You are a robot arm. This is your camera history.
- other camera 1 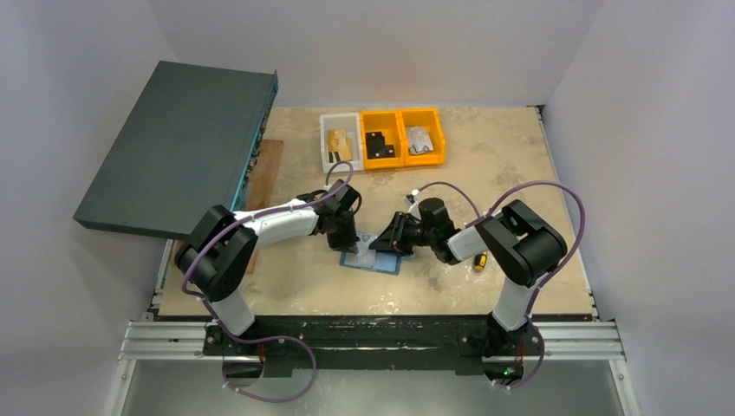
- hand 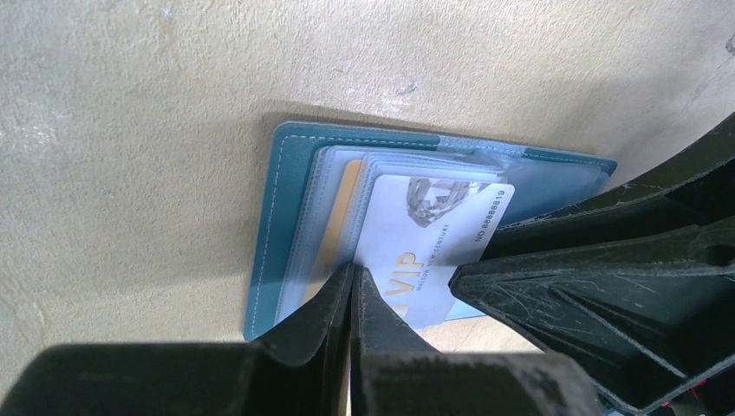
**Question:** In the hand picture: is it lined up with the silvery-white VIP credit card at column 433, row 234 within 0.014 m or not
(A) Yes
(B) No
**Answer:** B

